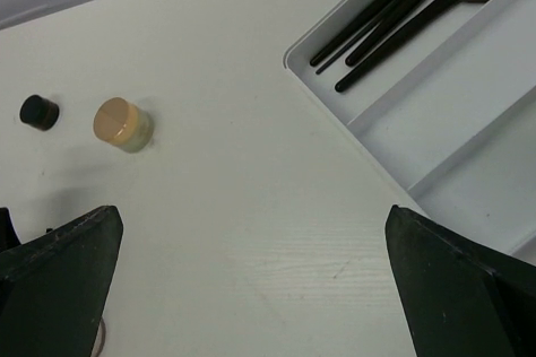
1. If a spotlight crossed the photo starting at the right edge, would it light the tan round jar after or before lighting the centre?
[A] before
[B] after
[B] after
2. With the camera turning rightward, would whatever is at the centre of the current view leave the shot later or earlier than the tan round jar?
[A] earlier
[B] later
[B] later
